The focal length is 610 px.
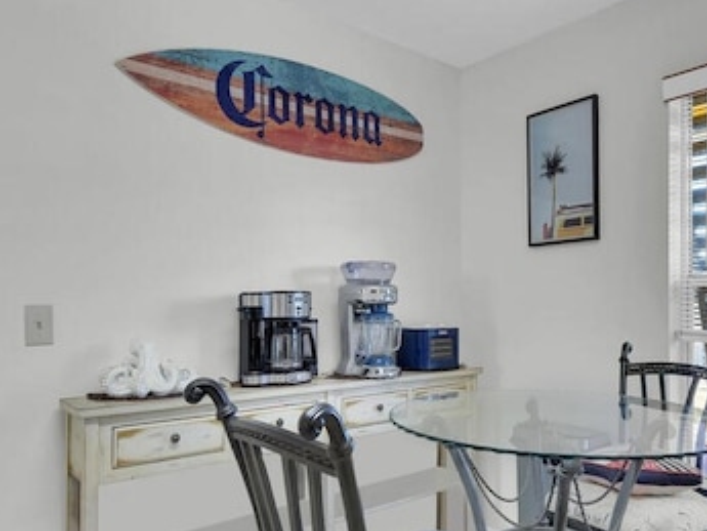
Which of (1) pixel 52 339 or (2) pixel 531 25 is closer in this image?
(1) pixel 52 339

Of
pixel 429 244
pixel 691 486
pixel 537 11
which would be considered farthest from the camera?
pixel 429 244

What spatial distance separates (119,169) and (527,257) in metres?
1.84

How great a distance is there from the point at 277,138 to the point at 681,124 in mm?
1713

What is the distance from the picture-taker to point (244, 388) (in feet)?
7.92

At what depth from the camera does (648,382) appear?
7.74ft

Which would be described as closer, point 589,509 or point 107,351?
point 589,509

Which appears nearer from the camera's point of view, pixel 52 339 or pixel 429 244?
pixel 52 339

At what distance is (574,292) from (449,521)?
128 cm

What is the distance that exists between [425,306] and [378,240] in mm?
452

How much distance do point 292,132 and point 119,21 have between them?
2.48 ft

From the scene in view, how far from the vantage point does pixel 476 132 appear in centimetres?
334

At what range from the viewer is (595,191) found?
8.73 feet

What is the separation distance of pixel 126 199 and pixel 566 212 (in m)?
1.87

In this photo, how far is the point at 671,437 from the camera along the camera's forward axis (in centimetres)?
148

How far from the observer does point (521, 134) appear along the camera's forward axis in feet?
10.1

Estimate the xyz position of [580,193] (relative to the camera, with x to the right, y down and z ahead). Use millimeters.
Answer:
(1059, -330, 2728)

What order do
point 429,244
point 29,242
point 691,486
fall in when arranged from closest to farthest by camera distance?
point 691,486 < point 29,242 < point 429,244

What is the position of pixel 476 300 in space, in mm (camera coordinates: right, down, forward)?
(688, 195, 3292)

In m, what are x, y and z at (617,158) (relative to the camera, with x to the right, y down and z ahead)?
(1.17, -0.47, 2.59)

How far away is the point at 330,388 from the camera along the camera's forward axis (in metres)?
2.47

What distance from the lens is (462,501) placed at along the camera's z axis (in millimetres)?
3005

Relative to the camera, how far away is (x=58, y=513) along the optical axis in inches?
87.6
